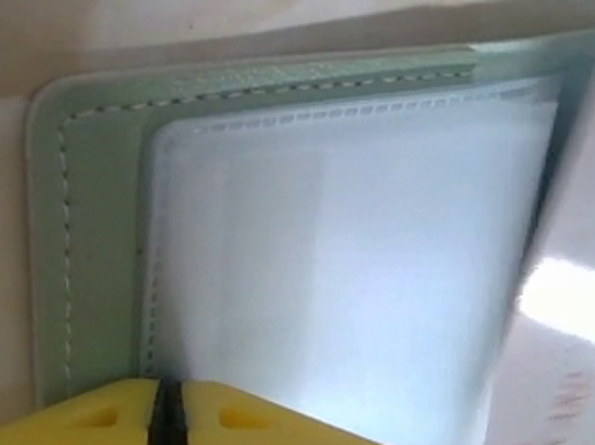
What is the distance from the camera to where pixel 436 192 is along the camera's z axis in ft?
0.343

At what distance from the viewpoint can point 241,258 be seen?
9.2 centimetres

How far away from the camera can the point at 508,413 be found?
125mm

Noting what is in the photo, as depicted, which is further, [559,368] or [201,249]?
[559,368]

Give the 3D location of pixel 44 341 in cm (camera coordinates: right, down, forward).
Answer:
(-2.9, 1.4, 8.3)

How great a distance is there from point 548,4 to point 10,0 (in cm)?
8.1

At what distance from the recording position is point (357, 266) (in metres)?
0.103

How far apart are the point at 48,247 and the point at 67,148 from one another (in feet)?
0.037

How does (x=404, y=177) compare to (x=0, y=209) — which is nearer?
(x=0, y=209)

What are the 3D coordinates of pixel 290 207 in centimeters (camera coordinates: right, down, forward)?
(-0.1, -0.2, 9.3)

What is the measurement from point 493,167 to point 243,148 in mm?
40

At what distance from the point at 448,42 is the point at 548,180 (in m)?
0.027

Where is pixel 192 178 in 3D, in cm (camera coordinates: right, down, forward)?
(-1.2, -0.5, 8.3)

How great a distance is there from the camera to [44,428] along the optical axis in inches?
2.94

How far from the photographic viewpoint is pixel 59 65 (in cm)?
7.1

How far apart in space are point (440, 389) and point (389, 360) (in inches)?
0.55

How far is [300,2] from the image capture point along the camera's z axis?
86 millimetres

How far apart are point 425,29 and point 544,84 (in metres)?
0.021

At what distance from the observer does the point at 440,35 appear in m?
0.103

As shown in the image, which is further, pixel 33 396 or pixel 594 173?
pixel 594 173

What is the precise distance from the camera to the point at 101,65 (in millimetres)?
74
